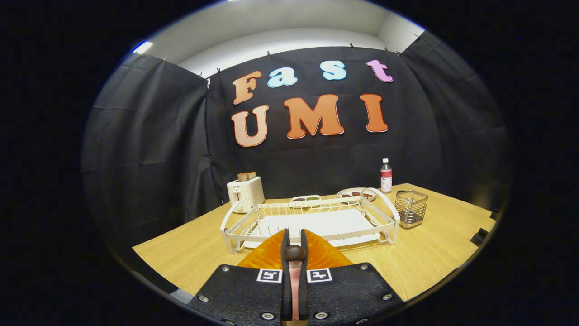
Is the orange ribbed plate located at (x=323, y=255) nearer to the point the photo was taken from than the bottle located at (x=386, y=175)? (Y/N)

Y

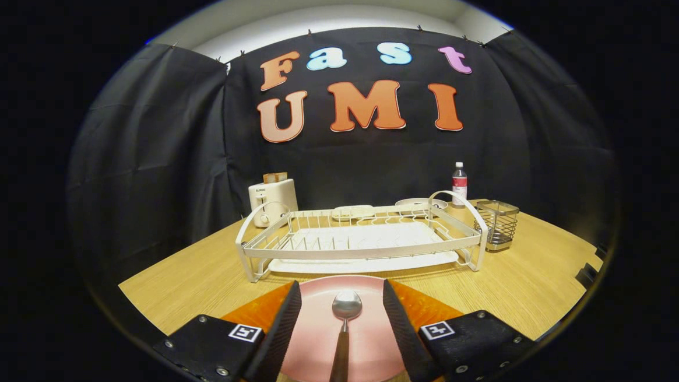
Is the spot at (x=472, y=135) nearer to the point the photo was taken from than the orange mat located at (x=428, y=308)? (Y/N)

N

